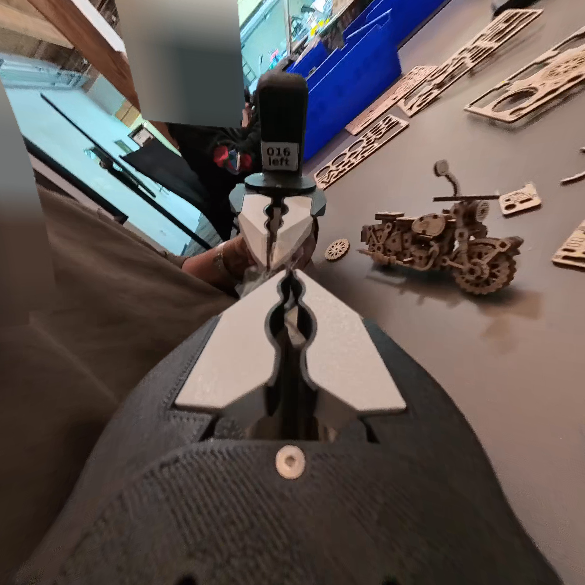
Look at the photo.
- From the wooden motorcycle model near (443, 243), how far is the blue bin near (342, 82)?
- about 51.5 cm
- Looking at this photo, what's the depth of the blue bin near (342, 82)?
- about 50.8 cm
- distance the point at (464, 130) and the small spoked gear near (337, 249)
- about 20.1 cm
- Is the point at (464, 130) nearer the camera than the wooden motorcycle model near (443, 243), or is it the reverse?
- the wooden motorcycle model near (443, 243)
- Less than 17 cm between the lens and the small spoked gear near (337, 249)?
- no
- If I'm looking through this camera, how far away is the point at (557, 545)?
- about 10.0 cm
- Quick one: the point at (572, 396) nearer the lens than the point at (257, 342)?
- no
